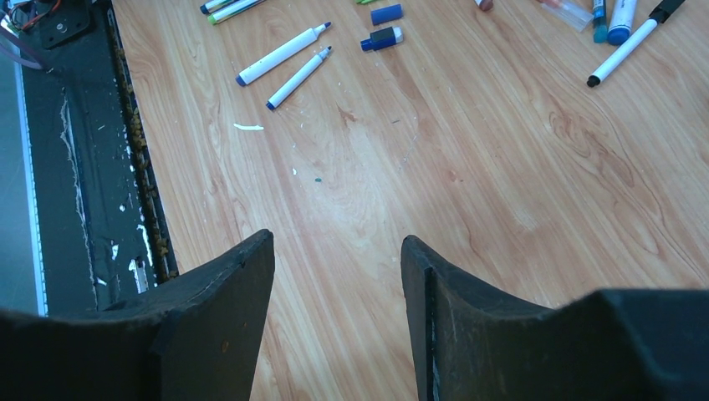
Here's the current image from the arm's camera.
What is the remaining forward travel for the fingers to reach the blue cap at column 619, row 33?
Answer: approximately 20.8 centimeters
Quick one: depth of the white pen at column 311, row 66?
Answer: approximately 35.3 centimeters
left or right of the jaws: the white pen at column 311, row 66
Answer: left
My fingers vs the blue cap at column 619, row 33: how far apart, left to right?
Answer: 22.4 centimeters to the right
